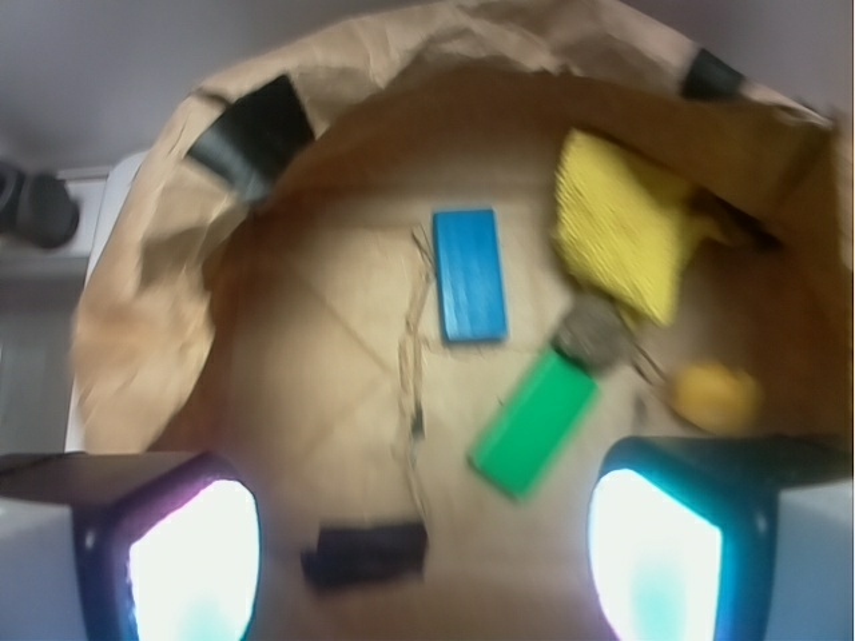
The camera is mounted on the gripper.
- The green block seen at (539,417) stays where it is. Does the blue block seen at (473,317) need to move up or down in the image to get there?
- down
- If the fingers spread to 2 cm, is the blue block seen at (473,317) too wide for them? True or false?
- true
